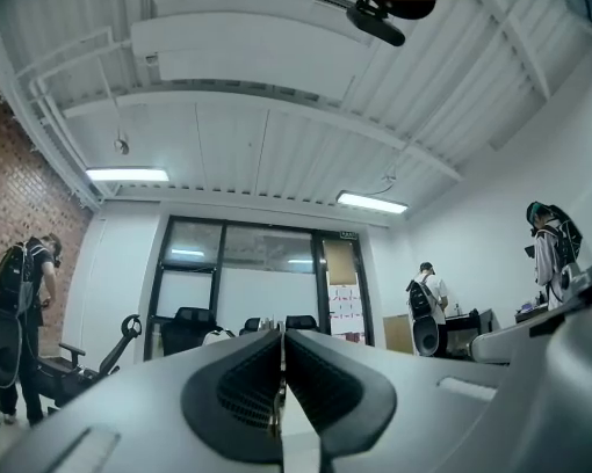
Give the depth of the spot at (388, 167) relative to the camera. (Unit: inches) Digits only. 88
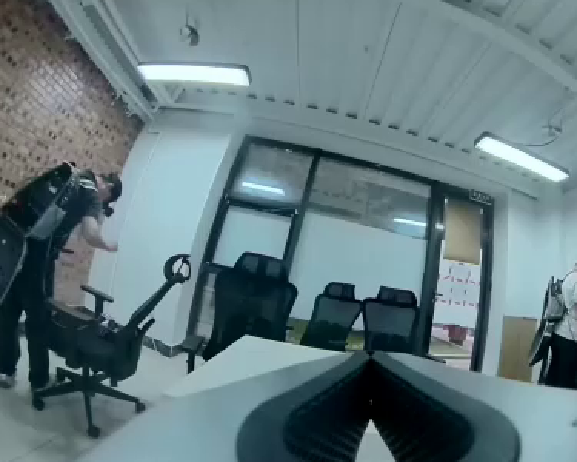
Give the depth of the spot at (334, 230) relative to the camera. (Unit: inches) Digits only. 101
